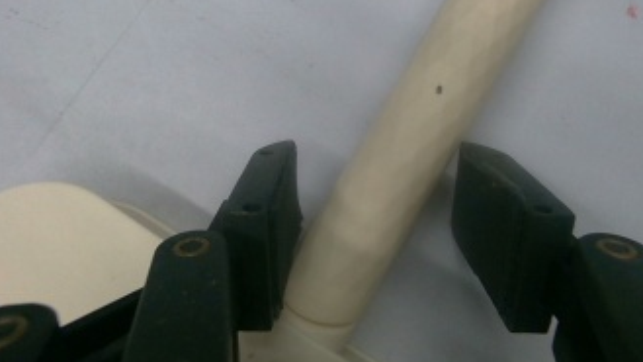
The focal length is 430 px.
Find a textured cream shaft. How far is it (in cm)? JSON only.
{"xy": [356, 235], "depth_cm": 9.7}
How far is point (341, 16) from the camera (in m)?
0.13
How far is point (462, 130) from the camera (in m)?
0.11
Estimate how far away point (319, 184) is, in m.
0.11
